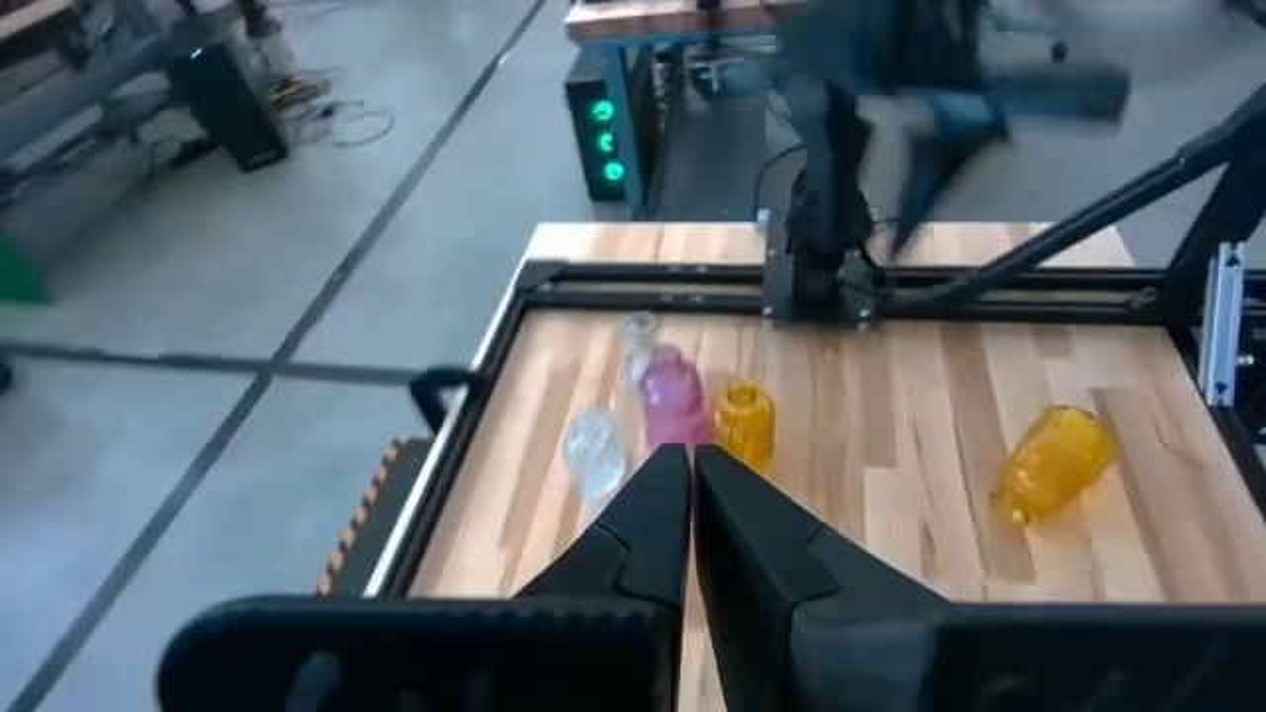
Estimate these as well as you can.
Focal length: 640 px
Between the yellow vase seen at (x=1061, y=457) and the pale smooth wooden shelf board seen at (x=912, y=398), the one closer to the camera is the yellow vase.
